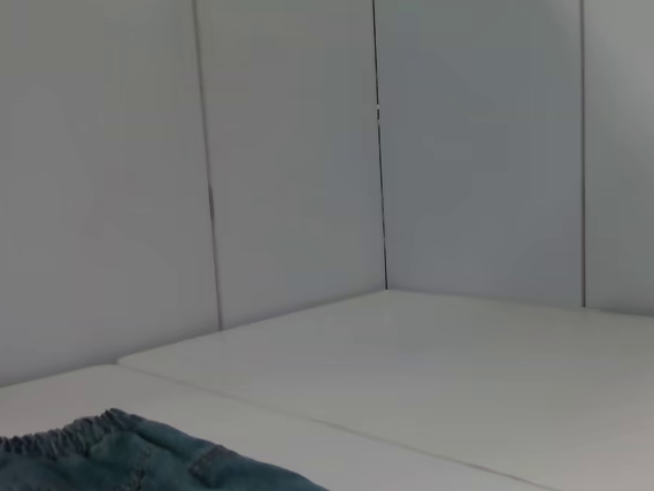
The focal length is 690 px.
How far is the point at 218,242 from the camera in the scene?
1015mm

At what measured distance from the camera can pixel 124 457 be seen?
0.504m

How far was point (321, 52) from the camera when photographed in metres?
1.130

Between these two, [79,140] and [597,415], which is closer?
[597,415]

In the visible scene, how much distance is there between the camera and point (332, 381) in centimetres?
76.0

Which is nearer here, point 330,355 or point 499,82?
point 330,355

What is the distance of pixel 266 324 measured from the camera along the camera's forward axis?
1.062 m

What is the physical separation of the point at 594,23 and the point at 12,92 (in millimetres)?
758

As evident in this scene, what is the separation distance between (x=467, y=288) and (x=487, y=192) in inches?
6.50

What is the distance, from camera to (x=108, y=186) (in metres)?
0.894

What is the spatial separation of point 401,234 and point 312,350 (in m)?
0.405

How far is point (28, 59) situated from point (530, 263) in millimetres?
754

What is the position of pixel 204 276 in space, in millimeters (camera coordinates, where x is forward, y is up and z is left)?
(1001, -45, 177)

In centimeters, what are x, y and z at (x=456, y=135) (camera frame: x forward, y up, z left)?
(113.5, 18.0, -21.1)

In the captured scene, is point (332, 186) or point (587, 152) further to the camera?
point (332, 186)

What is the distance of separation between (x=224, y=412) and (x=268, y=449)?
114 mm

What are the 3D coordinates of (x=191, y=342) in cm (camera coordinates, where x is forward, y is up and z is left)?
(97.8, -13.6, 19.0)

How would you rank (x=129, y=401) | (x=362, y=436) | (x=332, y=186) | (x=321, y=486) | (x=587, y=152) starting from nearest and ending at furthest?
(x=321, y=486) → (x=362, y=436) → (x=129, y=401) → (x=587, y=152) → (x=332, y=186)

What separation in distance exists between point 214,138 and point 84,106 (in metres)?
0.191

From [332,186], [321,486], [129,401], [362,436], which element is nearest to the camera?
[321,486]

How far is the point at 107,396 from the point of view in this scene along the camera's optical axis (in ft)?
2.485

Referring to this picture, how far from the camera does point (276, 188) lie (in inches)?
42.63

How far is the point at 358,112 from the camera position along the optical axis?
46.94 inches
